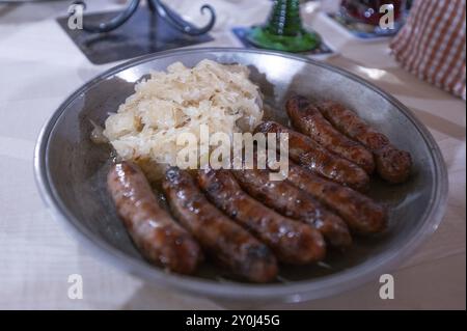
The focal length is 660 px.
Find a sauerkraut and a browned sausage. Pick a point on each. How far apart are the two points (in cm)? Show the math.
Sauerkraut: pixel (183, 110), depth: about 43.9 cm
Browned sausage: pixel (263, 220), depth: about 35.4 cm
Difference across the image: about 8.2 cm
Depth difference = 43.9 - 35.4 = 8.5 cm
Total distance = sqrt(difference across the image^2 + depth difference^2) = sqrt(8.2^2 + 8.5^2) = 11.8 cm
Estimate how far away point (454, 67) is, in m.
0.550
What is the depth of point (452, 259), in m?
0.393
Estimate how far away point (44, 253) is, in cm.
37.3
